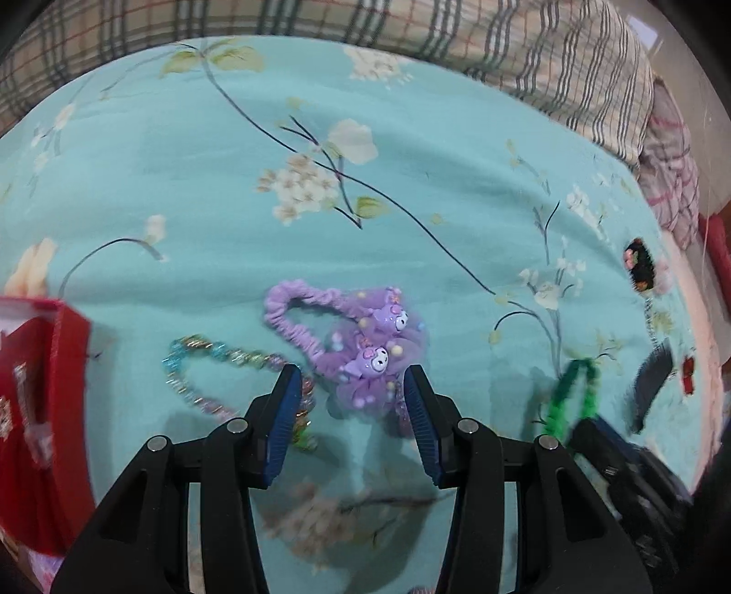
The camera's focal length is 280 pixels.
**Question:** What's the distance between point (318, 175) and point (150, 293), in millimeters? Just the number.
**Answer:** 111

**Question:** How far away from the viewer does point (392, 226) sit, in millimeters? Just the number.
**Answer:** 156

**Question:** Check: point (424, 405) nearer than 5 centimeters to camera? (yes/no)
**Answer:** no

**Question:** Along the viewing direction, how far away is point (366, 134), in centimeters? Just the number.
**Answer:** 15.5

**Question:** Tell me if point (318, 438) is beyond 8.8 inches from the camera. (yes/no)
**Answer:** no

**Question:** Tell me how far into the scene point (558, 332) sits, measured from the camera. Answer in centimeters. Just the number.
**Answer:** 15.3

